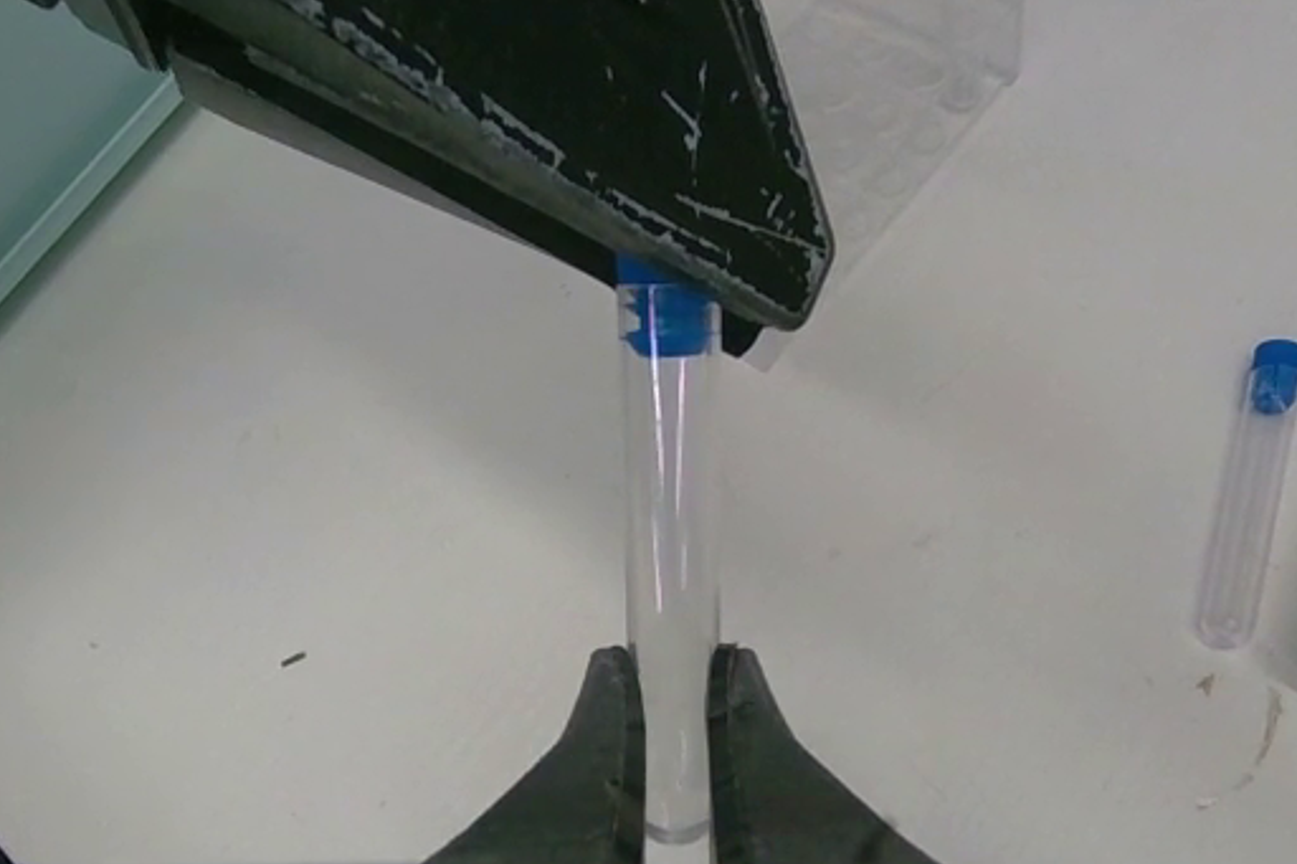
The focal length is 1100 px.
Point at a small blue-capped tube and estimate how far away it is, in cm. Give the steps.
Position in the image: (1234, 568)
Edge pixels: (1220, 646), (1278, 340)
Size in the image = sqrt((1278 - 1220)^2 + (646 - 340)^2) = 311 px
Physical size ≈ 8.3 cm
Distance from the camera = focal length * physical size / size in the image = 1100 * 8.3 / 311 = 29.4 cm
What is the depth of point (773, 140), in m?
0.13
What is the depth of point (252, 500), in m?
0.35
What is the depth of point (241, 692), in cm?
32.3
